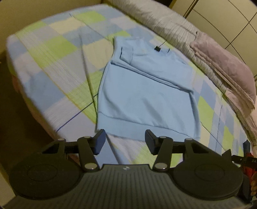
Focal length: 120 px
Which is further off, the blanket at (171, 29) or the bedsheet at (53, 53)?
The blanket

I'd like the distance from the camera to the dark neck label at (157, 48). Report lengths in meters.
0.620 metres

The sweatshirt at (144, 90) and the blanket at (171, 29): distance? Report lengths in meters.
0.563 metres

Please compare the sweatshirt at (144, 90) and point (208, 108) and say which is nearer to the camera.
The sweatshirt at (144, 90)

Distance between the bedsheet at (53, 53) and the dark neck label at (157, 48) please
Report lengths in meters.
0.539 metres

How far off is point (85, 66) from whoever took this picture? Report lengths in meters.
0.404 metres

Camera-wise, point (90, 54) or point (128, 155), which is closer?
Point (128, 155)

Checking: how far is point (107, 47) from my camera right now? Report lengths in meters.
0.500 metres

